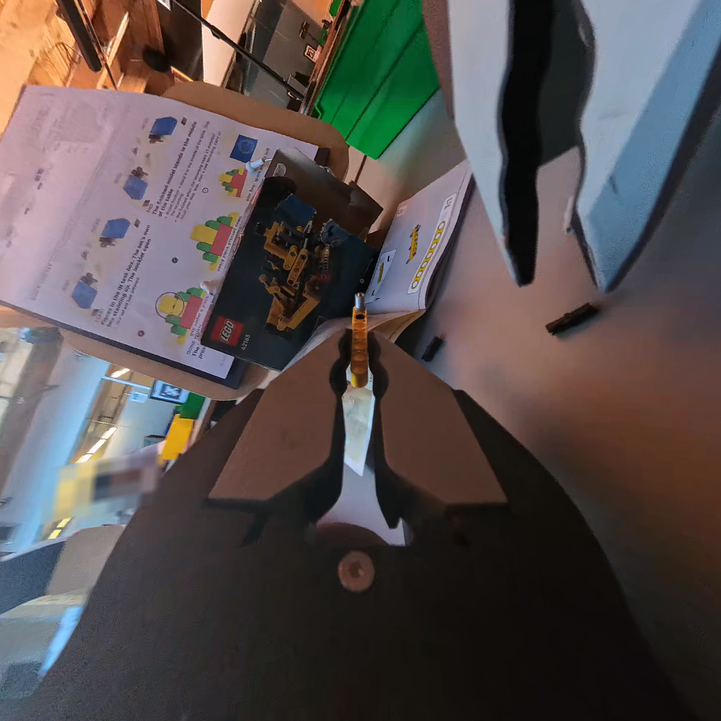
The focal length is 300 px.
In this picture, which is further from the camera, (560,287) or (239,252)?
(239,252)

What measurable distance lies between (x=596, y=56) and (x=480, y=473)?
97 millimetres

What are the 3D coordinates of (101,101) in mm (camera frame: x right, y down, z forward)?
(-314, -313, 367)

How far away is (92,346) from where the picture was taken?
0.32 m

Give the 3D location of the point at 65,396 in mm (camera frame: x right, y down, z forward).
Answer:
(-4672, 567, 4785)

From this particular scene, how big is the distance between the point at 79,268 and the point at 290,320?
26.0 cm

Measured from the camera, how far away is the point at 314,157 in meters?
0.34

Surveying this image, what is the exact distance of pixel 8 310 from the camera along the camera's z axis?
11.442ft

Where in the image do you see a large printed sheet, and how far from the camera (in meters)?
(117,202), 0.338 meters

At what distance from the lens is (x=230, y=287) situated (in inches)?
9.31

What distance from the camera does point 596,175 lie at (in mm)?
75

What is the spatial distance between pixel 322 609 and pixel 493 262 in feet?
0.56

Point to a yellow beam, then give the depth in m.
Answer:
[359,347], 0.131 m

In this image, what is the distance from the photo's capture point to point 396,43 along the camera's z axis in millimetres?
289

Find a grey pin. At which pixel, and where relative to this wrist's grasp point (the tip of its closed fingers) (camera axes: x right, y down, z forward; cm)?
[359, 300], offset (0.0, -1.5, 0.1)

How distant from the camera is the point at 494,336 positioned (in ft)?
0.49

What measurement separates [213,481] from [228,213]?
34.9 centimetres

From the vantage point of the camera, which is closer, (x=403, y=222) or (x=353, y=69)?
(x=403, y=222)

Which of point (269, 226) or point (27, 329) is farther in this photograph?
point (27, 329)

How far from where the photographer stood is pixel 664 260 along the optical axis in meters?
0.10
